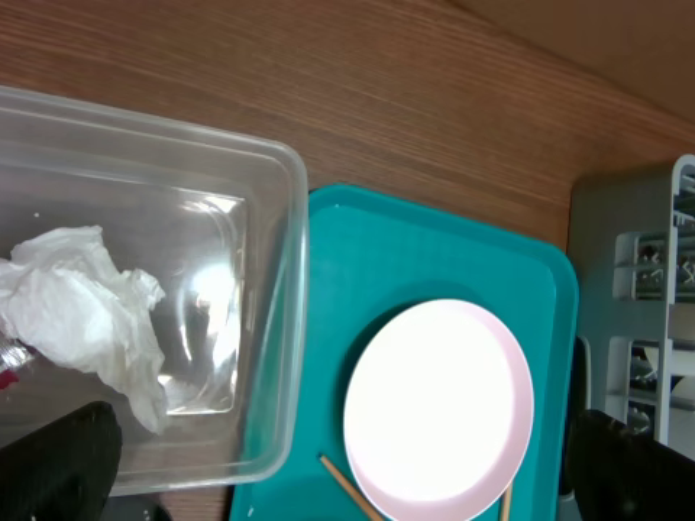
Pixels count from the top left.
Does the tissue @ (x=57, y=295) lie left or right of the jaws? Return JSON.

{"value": "left"}

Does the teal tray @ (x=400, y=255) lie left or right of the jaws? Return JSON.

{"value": "right"}

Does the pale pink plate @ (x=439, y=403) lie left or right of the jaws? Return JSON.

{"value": "right"}

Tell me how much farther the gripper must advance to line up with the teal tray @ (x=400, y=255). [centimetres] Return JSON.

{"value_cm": 29.6}

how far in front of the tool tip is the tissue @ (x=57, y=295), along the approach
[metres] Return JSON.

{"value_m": 0.152}

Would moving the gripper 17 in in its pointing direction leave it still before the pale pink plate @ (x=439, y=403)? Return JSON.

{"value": false}

